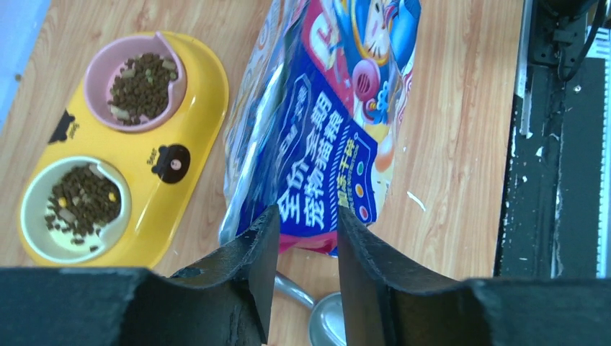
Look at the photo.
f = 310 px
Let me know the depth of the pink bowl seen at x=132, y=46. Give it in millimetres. 412 mm.
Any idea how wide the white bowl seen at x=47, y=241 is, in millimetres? 132 mm.
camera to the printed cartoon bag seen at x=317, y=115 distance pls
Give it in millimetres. 193 mm.
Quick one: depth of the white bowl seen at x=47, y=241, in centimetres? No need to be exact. 38 cm.
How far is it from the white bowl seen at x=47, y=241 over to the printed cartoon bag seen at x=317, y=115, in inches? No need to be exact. 16 in.
